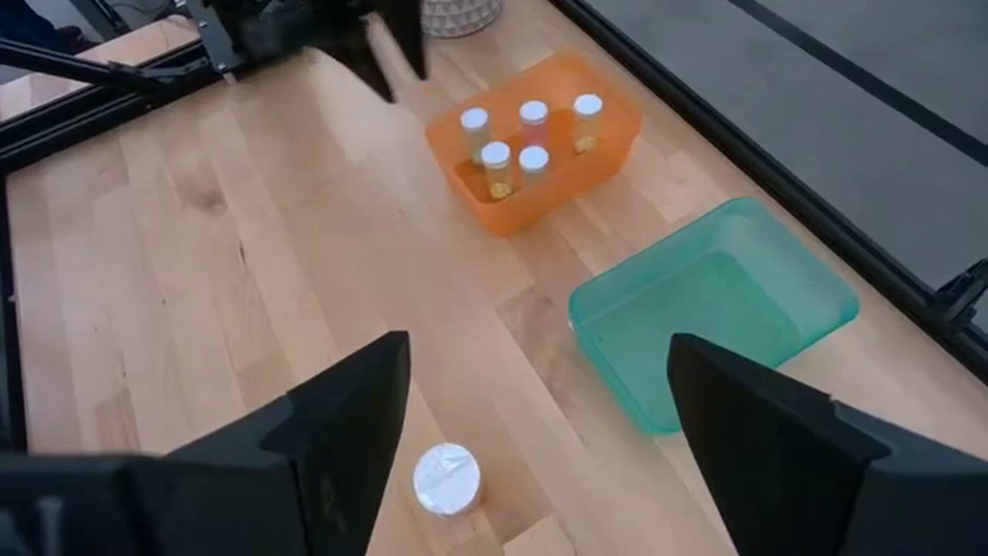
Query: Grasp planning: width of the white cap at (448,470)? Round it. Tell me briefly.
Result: 5 centimetres, roughly.
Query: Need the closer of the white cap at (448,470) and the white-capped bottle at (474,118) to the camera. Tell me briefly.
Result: The white cap is nearer the lens.
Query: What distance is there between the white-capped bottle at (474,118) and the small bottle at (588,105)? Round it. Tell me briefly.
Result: Estimated: 11 centimetres.
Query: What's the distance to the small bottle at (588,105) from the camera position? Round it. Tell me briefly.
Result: I'd estimate 50 centimetres.
